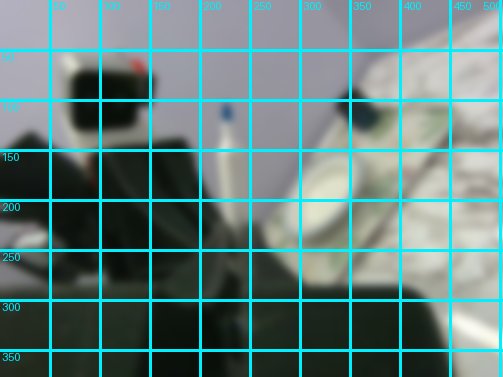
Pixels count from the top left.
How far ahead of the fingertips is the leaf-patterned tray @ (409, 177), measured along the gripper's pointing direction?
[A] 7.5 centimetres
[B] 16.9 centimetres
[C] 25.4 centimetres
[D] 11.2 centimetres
[C]
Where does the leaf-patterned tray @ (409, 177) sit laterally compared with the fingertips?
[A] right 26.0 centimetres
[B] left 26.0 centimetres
[A]
